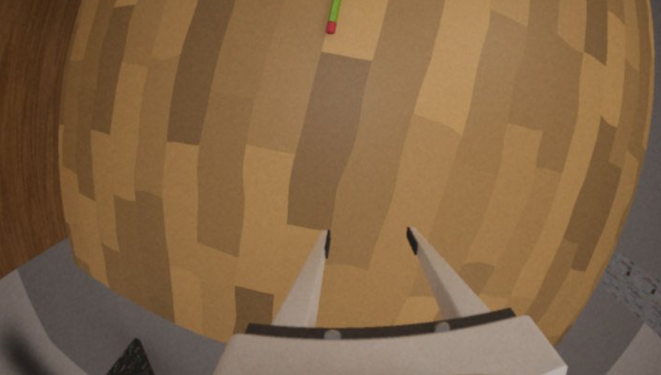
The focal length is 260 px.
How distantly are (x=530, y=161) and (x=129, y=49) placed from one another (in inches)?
17.94

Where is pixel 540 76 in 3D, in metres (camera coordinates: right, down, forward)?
(0.211, -0.113, 0.189)

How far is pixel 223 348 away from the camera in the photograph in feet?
4.70

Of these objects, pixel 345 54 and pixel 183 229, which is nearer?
pixel 345 54

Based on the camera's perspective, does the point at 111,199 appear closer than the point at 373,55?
No

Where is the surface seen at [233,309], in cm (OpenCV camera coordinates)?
(-12.0, 14.7, 28.4)

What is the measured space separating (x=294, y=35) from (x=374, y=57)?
0.07 meters

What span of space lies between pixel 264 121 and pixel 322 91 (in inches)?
2.28

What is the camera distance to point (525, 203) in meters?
0.22

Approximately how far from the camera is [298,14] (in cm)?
19.7

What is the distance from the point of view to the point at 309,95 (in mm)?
216

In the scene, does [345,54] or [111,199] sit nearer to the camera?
[345,54]

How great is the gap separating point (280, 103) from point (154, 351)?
2.47m

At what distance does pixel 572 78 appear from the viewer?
183 millimetres

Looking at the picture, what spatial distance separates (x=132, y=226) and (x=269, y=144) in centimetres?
22.0

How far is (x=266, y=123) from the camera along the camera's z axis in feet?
0.74

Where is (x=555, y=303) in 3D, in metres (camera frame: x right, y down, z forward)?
(0.325, 0.174, 0.257)

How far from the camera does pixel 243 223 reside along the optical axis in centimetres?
25.1

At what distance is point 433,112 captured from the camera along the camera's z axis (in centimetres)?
21.1

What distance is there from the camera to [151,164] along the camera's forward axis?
0.800 feet
